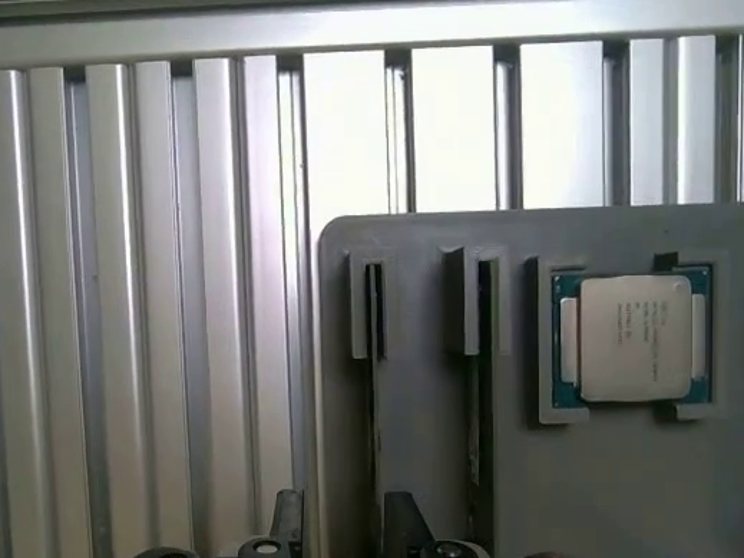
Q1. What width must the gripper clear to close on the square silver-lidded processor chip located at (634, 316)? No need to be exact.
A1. Around 4 cm, I'd say.

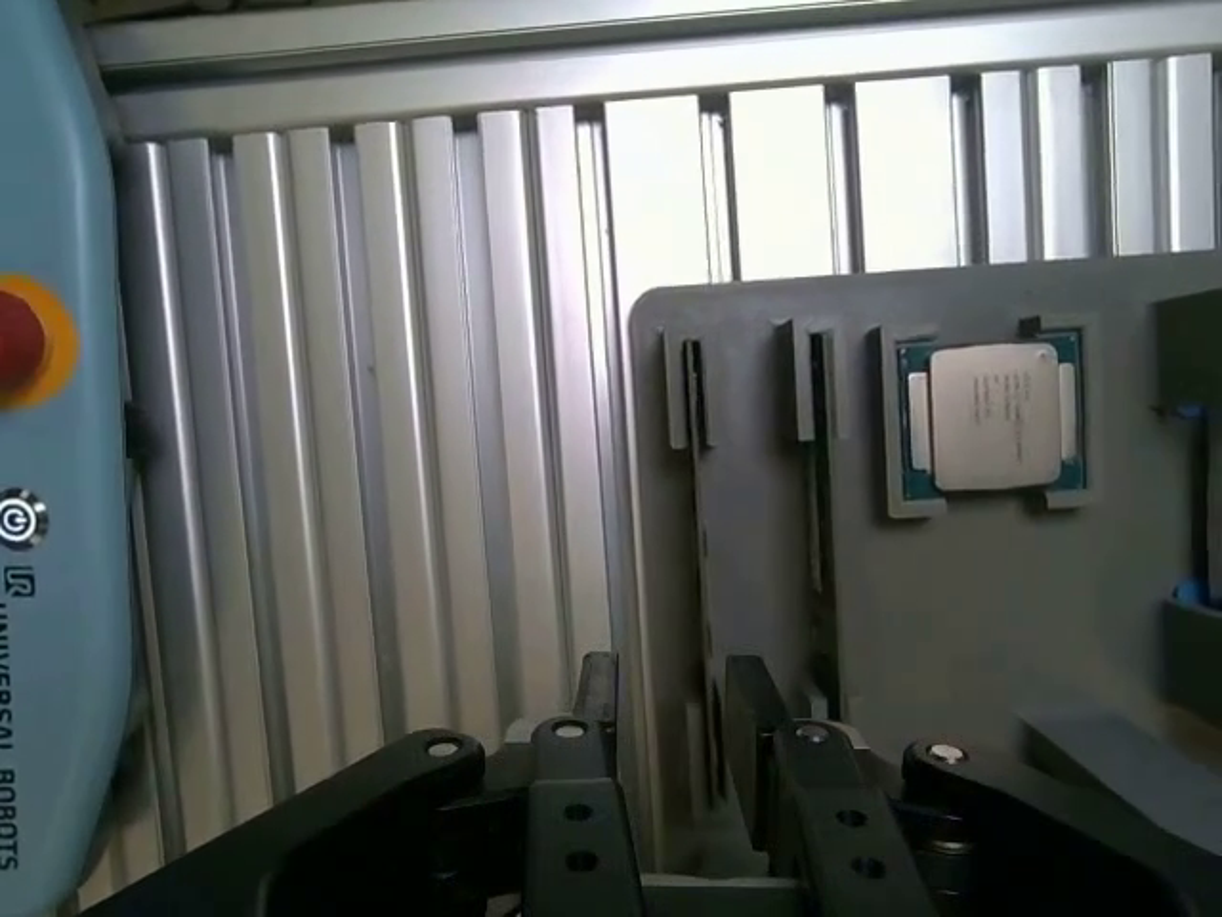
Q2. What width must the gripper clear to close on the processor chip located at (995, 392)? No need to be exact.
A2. Around 4 cm, I'd say.

